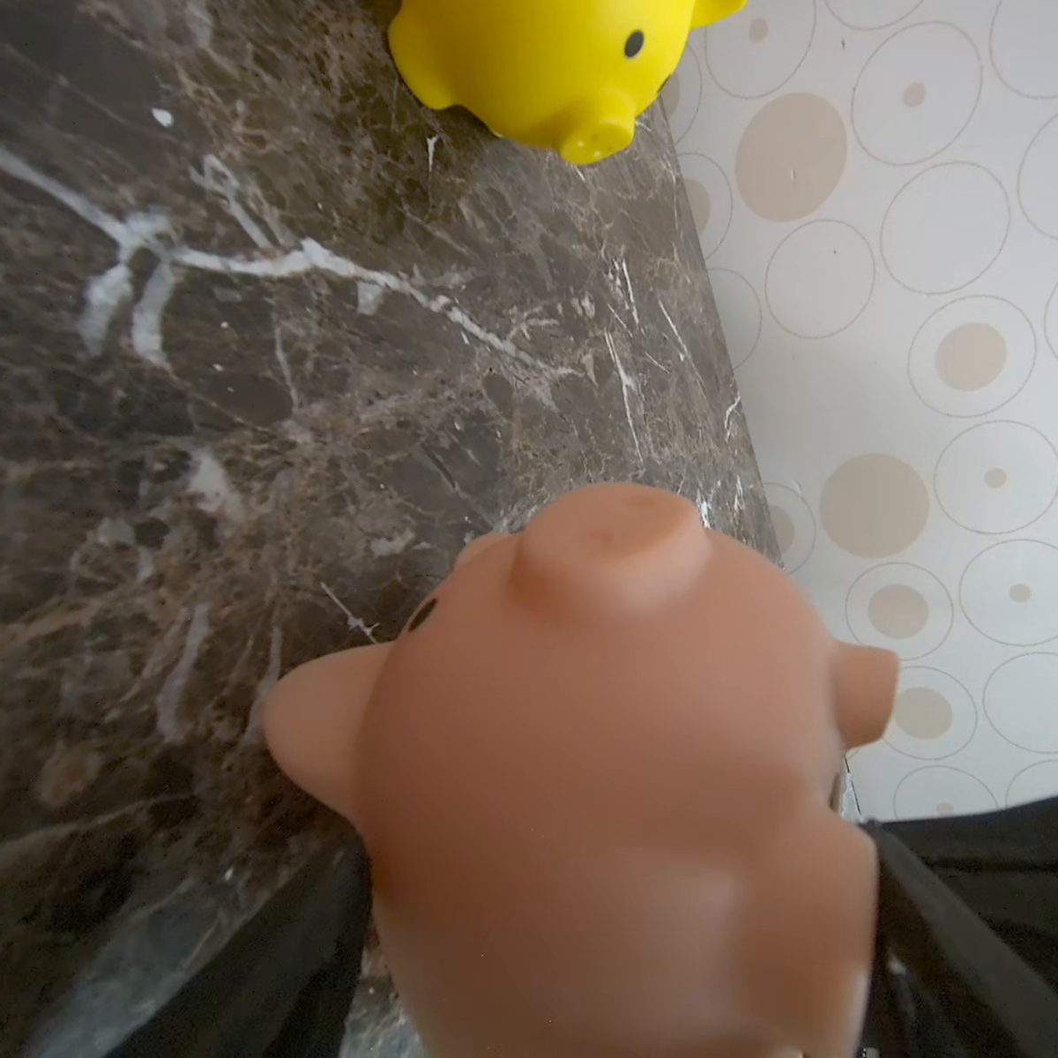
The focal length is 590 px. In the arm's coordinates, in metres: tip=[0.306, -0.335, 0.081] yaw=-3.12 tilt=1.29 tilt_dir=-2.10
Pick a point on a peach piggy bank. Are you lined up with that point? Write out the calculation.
Peach piggy bank: pixel (576, 758)
Spot straight below the gripper: (606, 864)
Error right in the picture ≈ -0.019 m
Error up in the picture ≈ 0.012 m
Picture right, in the arm's axes = (cos(yaw), sin(yaw)) = (cos(-3.12), sin(-3.12)) = (-1.000, -0.022)
Picture up, in the arm's axes = (-sin(yaw), cos(yaw)) = (0.022, -1.000)
Move = error right × picture right + error up × picture up = -0.019 × (-1.000, -0.022) + 0.012 × (0.022, -1.000) = (0.019, -0.012) m
New position = tip + move = (0.306, -0.335) + (0.019, -0.012) = (0.325, -0.347) m
Length of the move = √(0.019² + (-0.012)²) = 0.022 m
Lined up (within 0.02 m)? 0.022 ≥ 0.02, so no
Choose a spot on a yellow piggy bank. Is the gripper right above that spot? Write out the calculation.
Yellow piggy bank: pixel (558, 71)
Spot straight below the gripper: (606, 864)
Error right in the picture ≈ -0.008 m
Error up in the picture ≈ 0.213 m
Picture right, in the arm's axes = (cos(yaw), sin(yaw)) = (cos(-3.12), sin(-3.12)) = (-1.000, -0.022)
Picture up, in the arm's axes = (-sin(yaw), cos(yaw)) = (0.022, -1.000)
Move = error right × picture right + error up × picture up = -0.008 × (-1.000, -0.022) + 0.213 × (0.022, -1.000) = (0.013, -0.213) m
New position = tip + move = (0.306, -0.335) + (0.013, -0.213) = (0.319, -0.548) m
Length of the move = √(0.013² + (-0.213)²) = 0.213 m
Lined up (within 0.02 m)? 0.213 ≥ 0.02, so no
